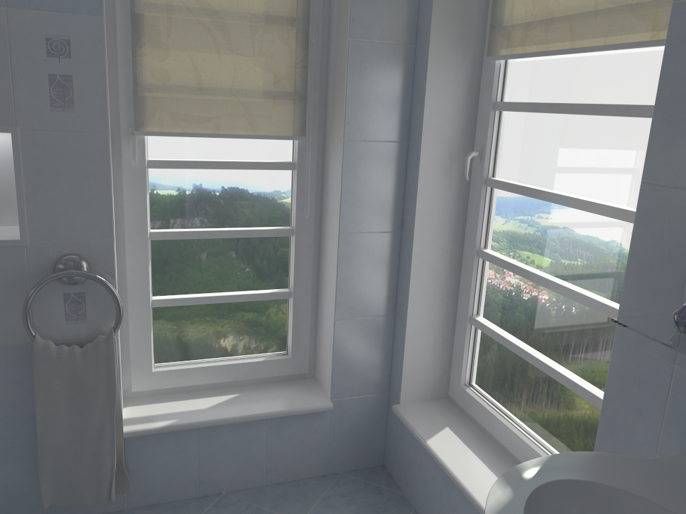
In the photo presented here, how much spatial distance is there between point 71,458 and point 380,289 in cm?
121

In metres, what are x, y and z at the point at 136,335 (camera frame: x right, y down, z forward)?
(-0.76, 0.29, 2.18)

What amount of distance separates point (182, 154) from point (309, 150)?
1.51ft

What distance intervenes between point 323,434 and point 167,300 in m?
0.80

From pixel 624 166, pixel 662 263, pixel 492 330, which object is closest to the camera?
pixel 662 263

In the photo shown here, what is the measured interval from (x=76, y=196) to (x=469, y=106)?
1339 millimetres

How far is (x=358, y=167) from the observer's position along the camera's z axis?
83.2 inches

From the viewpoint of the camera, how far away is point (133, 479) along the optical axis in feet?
6.96

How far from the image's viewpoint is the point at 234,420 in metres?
2.16

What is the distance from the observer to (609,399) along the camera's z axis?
1293 millimetres

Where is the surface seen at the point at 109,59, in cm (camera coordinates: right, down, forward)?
(-76, -65, 195)

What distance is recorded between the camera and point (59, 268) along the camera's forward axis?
6.05 feet

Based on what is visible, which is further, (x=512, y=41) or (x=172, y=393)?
(x=172, y=393)

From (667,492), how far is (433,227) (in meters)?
1.29

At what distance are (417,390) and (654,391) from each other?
1.22 m

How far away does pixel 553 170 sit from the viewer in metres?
1.75

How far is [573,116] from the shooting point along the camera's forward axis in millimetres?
1656

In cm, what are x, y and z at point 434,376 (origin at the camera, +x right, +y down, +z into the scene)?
(36, 47, 234)

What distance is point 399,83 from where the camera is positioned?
6.85 ft

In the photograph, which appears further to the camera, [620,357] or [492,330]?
[492,330]

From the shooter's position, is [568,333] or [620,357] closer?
[620,357]

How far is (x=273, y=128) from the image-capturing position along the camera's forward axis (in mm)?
2147

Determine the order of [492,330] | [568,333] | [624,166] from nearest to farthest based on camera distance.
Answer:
[624,166] → [568,333] → [492,330]
